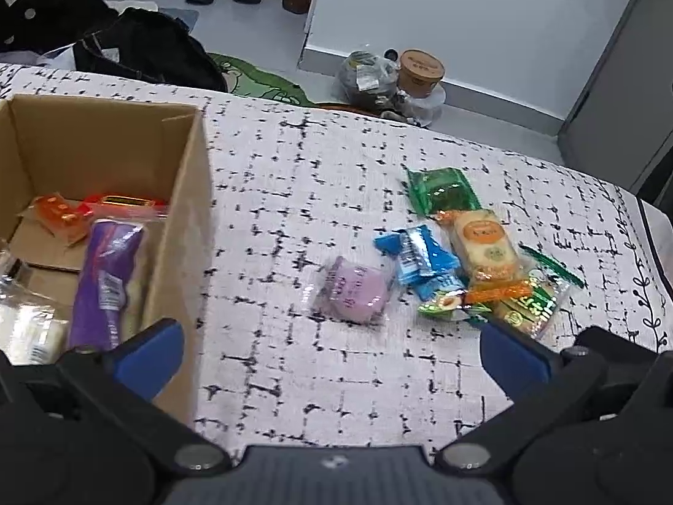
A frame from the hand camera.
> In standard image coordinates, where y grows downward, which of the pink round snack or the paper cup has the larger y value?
The pink round snack.
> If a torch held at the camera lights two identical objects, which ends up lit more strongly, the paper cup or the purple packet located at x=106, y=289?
The purple packet.
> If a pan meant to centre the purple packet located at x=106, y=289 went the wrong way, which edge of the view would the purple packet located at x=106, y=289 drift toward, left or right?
Left.
